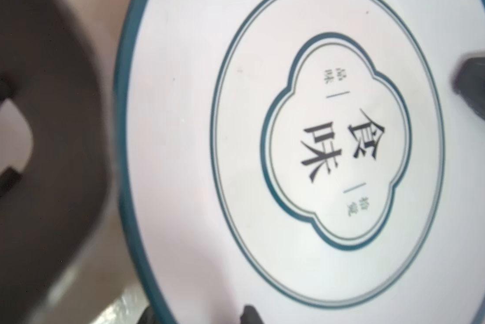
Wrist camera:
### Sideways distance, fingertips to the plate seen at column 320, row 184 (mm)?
right: 52 mm

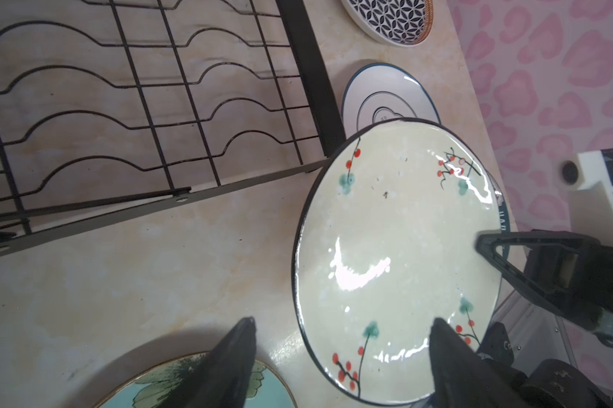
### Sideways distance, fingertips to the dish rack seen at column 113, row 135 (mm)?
left: 198 mm

